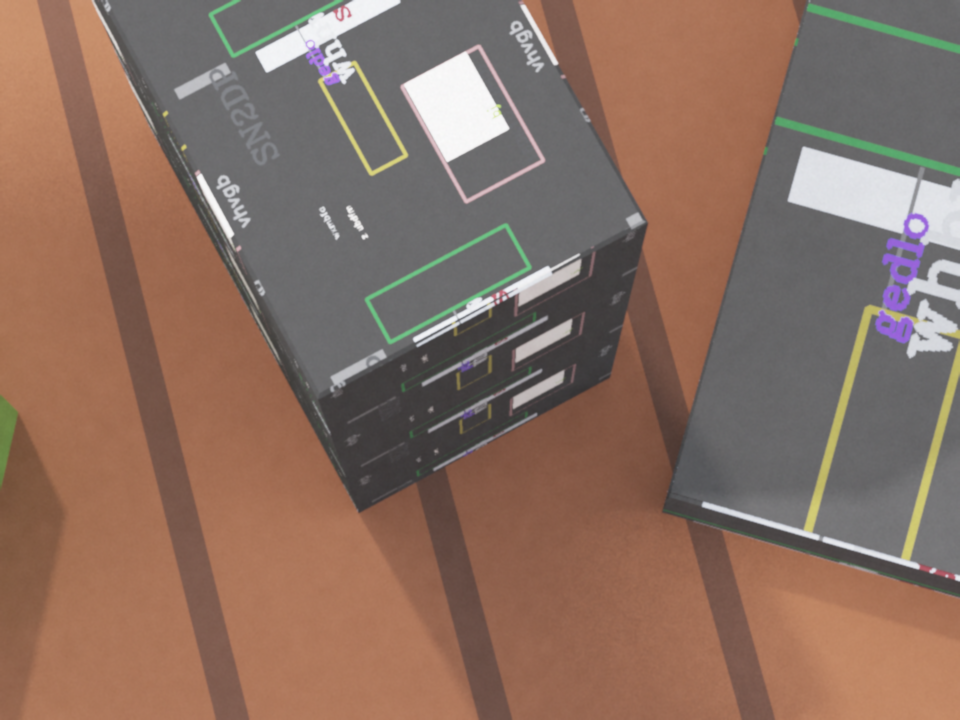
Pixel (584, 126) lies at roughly 52 centimeters from the camera.
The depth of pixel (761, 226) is 66 centimeters.
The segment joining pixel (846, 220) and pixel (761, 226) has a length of 2 centimeters.
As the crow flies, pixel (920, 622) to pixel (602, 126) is 14 centimeters.
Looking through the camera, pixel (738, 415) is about 65 centimeters away.
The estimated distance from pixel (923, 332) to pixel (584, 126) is 16 centimeters.
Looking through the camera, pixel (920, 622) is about 67 centimeters away.
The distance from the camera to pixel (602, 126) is 69 centimeters.
